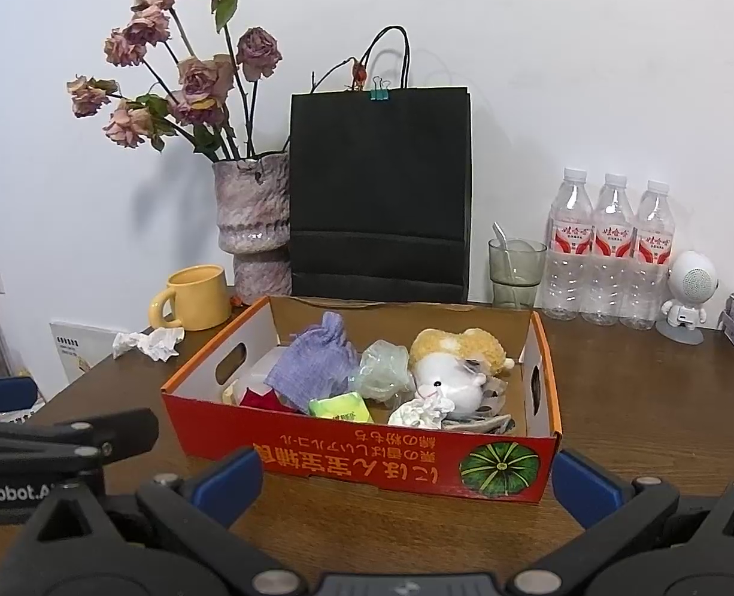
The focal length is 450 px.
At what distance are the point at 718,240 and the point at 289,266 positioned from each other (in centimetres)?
70.3

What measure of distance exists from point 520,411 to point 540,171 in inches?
14.78

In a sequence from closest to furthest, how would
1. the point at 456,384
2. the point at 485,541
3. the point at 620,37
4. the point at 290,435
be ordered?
1. the point at 485,541
2. the point at 290,435
3. the point at 456,384
4. the point at 620,37

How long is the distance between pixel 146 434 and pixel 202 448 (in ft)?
0.77

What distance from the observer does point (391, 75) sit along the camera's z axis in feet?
2.06

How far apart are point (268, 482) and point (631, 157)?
63.3 cm

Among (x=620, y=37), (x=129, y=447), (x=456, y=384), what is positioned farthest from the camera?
(x=620, y=37)

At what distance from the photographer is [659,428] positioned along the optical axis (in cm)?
37.4

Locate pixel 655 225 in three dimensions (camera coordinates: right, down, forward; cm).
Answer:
(40.3, -11.4, 53.1)

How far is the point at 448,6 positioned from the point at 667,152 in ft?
1.28

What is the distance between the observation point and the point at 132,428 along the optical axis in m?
0.15

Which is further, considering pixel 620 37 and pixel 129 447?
pixel 620 37

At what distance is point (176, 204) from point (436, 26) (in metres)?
0.60

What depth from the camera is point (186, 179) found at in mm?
819

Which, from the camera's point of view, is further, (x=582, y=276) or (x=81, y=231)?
(x=81, y=231)

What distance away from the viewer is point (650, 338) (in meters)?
0.56

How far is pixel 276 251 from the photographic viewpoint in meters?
0.70

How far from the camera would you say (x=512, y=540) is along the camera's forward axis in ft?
0.90

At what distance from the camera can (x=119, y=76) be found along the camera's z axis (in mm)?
782

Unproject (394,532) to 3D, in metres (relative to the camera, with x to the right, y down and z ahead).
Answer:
(0.018, 0.171, 0.295)

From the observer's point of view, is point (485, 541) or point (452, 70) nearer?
point (485, 541)

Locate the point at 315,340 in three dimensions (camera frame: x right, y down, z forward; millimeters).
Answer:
(-55, 44, 471)

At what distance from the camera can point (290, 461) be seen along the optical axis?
13.63 inches
